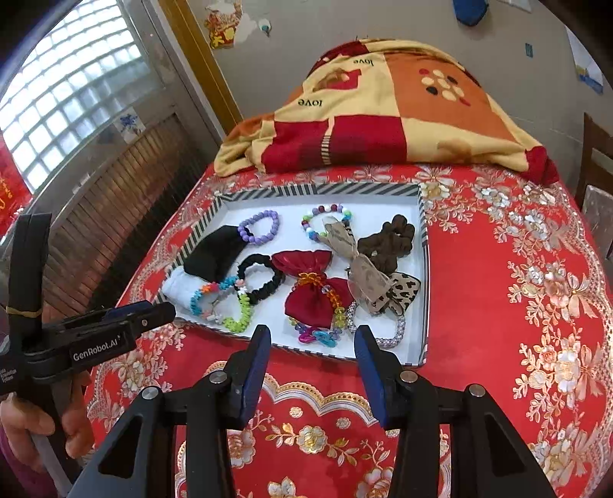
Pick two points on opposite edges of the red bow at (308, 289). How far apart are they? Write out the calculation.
Real size ~ 6.3 cm
Edges: (288, 294), (346, 280)
Size in pixels = sqrt((346 - 288)**2 + (294 - 280)**2) = 60 px
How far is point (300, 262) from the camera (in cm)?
26.1
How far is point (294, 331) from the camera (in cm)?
23.9
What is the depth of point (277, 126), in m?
0.426
